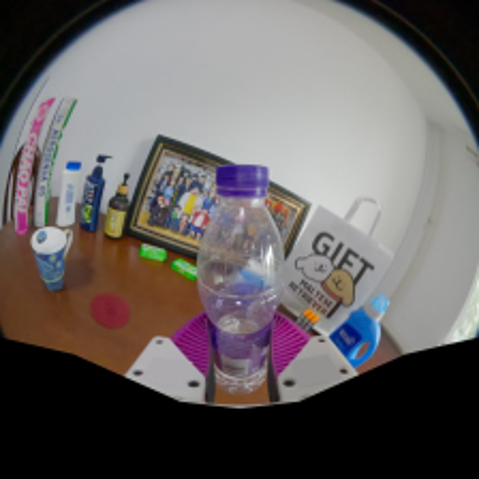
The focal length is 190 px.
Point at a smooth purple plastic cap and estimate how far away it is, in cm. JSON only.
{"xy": [234, 176], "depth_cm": 8.5}
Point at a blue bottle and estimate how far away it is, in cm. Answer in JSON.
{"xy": [362, 326], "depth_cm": 35.8}
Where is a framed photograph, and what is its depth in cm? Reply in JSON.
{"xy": [176, 197], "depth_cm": 56.8}
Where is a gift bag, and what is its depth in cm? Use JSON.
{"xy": [334, 266], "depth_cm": 51.3}
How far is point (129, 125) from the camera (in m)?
0.482
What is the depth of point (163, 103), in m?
0.484
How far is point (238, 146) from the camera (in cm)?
61.2
